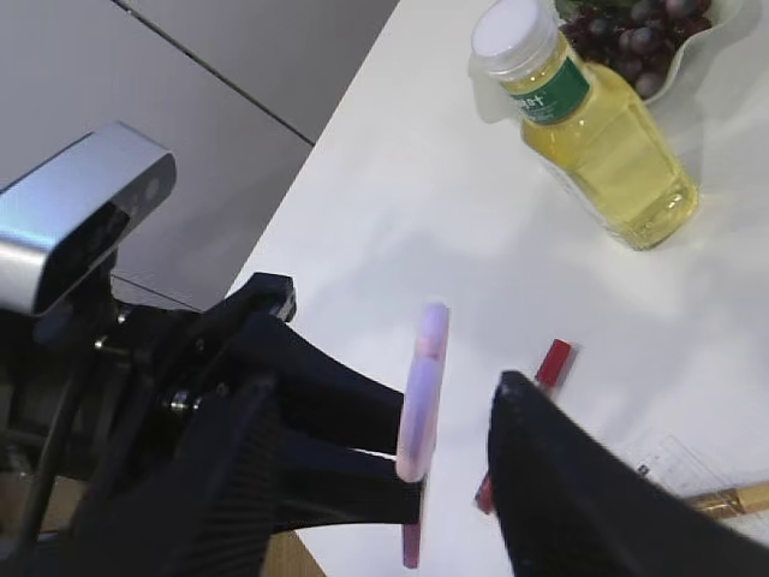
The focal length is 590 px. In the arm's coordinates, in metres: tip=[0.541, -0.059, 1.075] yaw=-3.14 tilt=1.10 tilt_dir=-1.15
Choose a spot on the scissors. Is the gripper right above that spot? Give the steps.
Scissors: pixel (422, 386)
Going straight down, the gripper lands at: (714, 521)
Offset right in the picture ~ -0.008 m
Offset up in the picture ~ 0.010 m
Picture right, in the arm's axes = (cos(yaw), sin(yaw)) = (cos(-3.14), sin(-3.14)) = (-1.000, -0.002)
Picture up, in the arm's axes = (-sin(yaw), cos(yaw)) = (0.002, -1.000)
Move = offset right * picture right + offset up * picture up = -0.008 * (-1.000, -0.002) + 0.010 * (0.002, -1.000) = (0.008, -0.010) m
New position = tip + move = (0.541, -0.059) + (0.008, -0.010) = (0.549, -0.069) m
Length of the move = sqrt(0.008**2 + (-0.010)**2) = 0.013 m
Lined up (within 0.02 m)? 0.013 < 0.02, so yes
